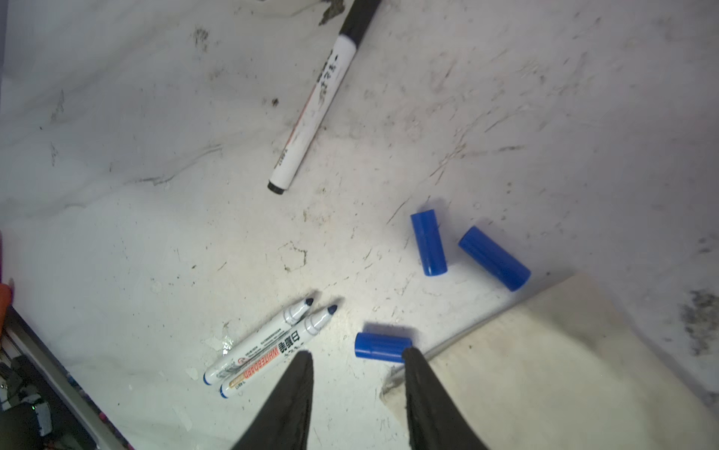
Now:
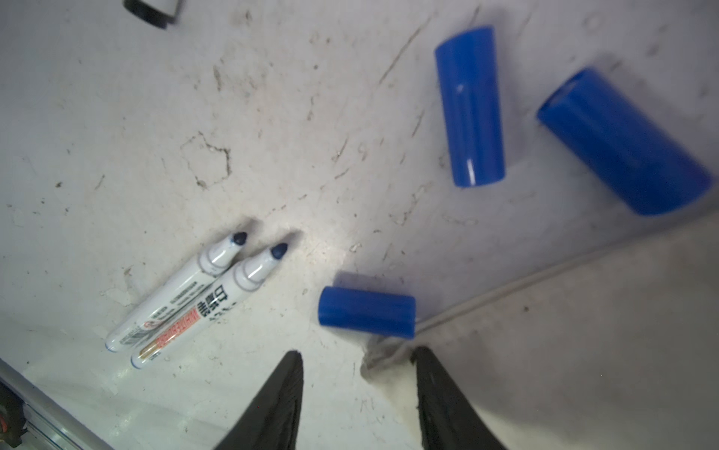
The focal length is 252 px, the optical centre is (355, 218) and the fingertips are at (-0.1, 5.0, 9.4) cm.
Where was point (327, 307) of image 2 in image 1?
[360, 344]
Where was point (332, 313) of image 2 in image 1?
[362, 351]
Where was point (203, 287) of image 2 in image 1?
[283, 332]
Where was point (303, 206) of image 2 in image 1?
[346, 283]
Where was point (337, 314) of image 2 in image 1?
[365, 351]
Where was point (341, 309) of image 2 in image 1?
[367, 348]
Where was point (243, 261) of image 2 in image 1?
[309, 316]
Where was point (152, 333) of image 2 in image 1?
[241, 367]
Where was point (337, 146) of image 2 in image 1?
[366, 252]
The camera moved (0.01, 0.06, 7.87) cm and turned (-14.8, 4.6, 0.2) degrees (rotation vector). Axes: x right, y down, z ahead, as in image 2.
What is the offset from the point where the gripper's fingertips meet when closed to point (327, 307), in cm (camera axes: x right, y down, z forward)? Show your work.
Same point in image 1: (360, 344)
Lens distortion: small, but non-square pixels can throw off triangulation
Estimated depth ≈ 9.2 cm
Right of the camera ≈ -1.0 cm
Down from the camera ≈ 3.0 cm
Offset = (right, down, depth) − fingertips = (-1.0, 3.0, 9.2) − (-0.1, 5.0, 9.4) = (-0.9, -2.0, -0.2) cm
Would closing now pinch that exact spot? no
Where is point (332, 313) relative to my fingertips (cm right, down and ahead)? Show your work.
Same point in image 1: (362, 351)
Lens distortion: small, but non-square pixels can throw off triangulation
Estimated depth ≈ 9.1 cm
Right of the camera ≈ -0.8 cm
Down from the camera ≈ 3.2 cm
Offset = (right, down, depth) − fingertips = (-0.8, 3.2, 9.1) − (-0.1, 5.0, 9.4) = (-0.7, -1.8, -0.3) cm
Would closing now pinch that exact spot? maybe
